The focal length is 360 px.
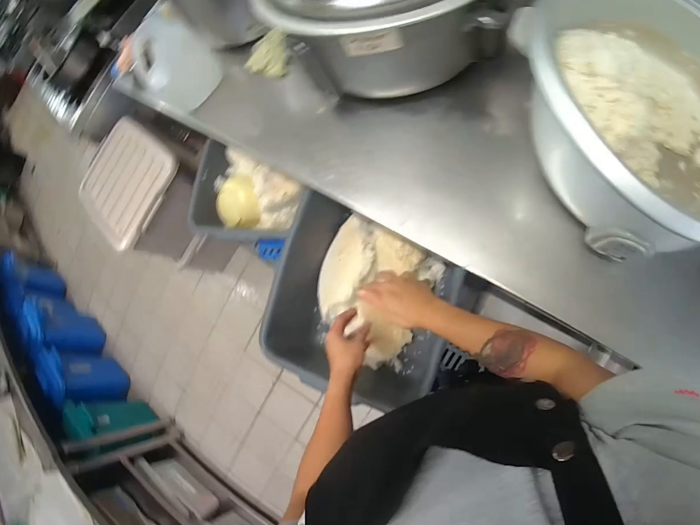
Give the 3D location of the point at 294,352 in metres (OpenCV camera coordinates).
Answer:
(-0.128, 0.202, 0.787)

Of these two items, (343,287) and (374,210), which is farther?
(343,287)

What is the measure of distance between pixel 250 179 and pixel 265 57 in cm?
32.1

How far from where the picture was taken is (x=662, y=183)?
38.1 centimetres

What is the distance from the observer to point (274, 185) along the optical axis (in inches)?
33.62

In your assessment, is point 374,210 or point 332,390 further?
point 374,210

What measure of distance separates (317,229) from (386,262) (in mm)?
173

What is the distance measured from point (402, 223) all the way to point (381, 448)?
0.40m

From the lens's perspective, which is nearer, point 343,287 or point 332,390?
point 332,390

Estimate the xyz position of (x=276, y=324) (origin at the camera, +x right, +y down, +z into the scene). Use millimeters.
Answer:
(-161, 134, 760)

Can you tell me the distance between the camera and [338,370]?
0.55 m

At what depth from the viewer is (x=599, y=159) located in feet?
0.95

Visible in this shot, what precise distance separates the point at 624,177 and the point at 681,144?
29.8 centimetres

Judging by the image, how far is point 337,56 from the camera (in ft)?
1.58

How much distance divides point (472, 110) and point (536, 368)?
0.47 metres

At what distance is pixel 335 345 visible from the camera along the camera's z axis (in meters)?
0.59

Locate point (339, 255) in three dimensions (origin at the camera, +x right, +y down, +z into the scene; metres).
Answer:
(-0.025, -0.016, 0.823)

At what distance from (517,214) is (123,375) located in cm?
226.5

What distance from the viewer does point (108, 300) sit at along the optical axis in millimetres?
2056

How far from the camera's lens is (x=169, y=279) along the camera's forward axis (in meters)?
1.84

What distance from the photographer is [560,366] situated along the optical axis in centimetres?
33.0
